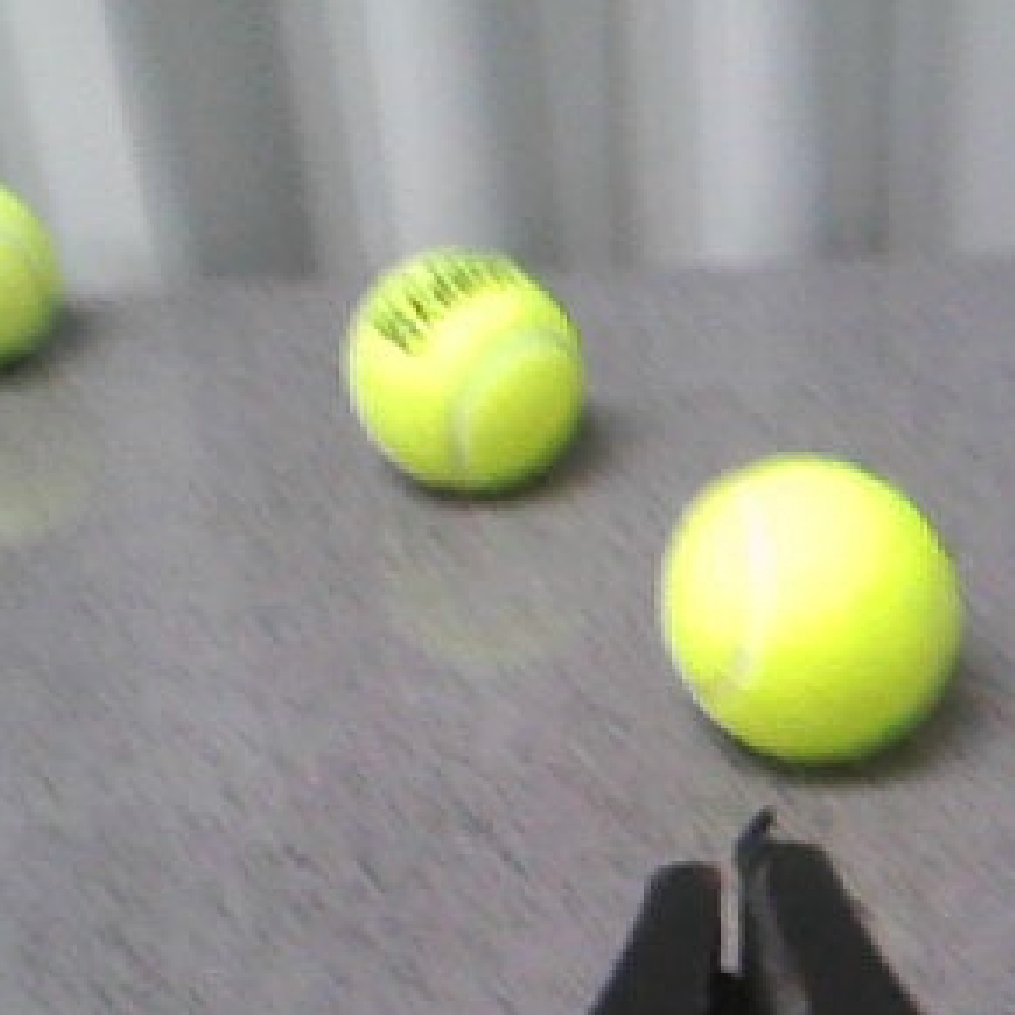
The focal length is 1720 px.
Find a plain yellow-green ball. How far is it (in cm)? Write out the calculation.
Pixel: (810, 603)
Endpoints: (810, 456), (810, 761)
Span in pixels = 761 - 456 = 305 px
Real span ≈ 6.8 cm
Distance from the camera = focal length × real span / span in pixels = 1720 × 6.8 / 305 = 38.3 cm
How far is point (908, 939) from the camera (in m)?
0.348
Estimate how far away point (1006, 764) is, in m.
0.395
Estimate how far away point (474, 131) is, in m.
0.662
